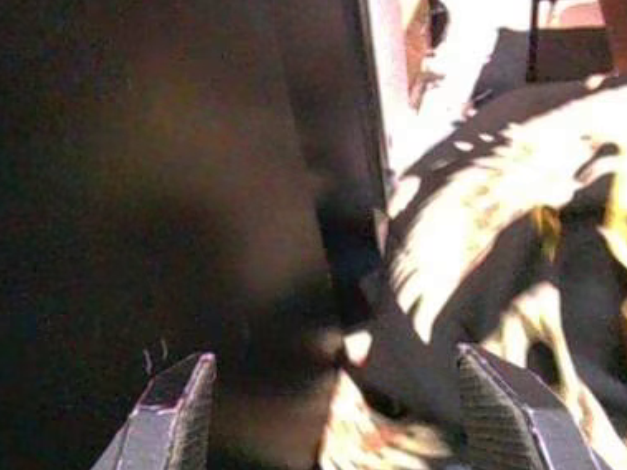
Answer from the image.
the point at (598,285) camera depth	26.0 cm
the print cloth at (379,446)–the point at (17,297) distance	20.3 cm
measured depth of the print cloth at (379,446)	29.5 cm
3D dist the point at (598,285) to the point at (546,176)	6.5 cm
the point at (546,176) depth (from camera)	30.7 cm
